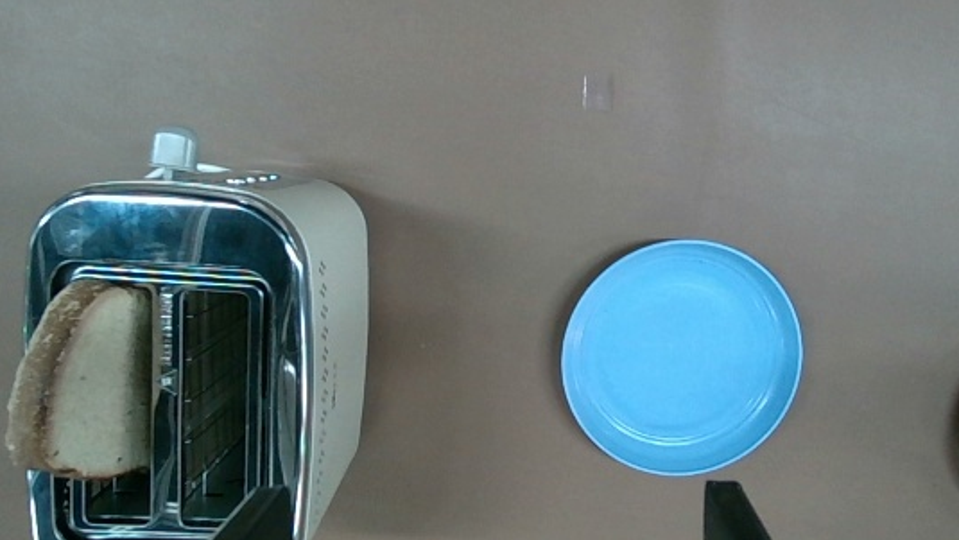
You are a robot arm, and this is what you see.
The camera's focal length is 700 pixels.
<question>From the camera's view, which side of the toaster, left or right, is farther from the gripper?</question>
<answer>Left</answer>
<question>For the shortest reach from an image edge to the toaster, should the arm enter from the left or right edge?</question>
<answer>Left</answer>
